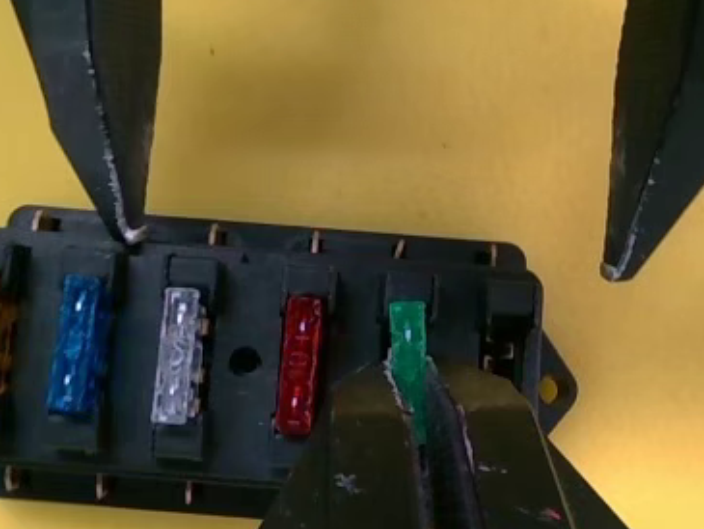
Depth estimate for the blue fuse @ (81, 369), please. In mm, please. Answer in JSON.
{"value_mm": 111}
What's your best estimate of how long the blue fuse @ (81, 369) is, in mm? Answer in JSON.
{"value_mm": 21}
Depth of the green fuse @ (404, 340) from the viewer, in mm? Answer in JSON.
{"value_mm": 108}
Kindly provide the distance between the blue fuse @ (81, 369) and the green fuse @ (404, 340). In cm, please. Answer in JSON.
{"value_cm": 4.7}
